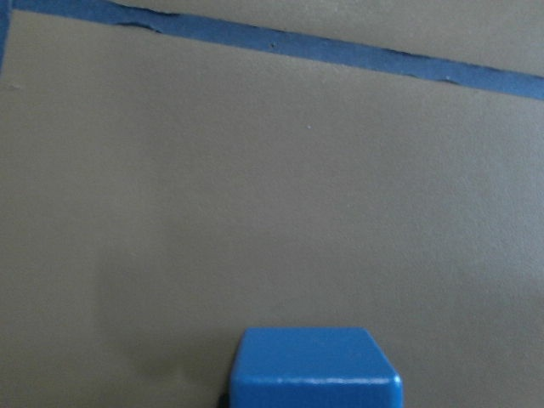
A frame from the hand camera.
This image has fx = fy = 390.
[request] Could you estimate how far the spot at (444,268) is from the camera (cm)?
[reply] about 16.8 centimeters
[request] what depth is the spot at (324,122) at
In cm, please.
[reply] about 16.7 centimeters
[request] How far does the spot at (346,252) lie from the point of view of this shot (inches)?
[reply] about 6.6 inches
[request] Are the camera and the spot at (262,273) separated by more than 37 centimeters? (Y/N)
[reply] N
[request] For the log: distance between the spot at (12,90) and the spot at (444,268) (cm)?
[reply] about 19.5 centimeters
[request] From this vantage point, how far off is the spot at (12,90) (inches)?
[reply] about 6.4 inches
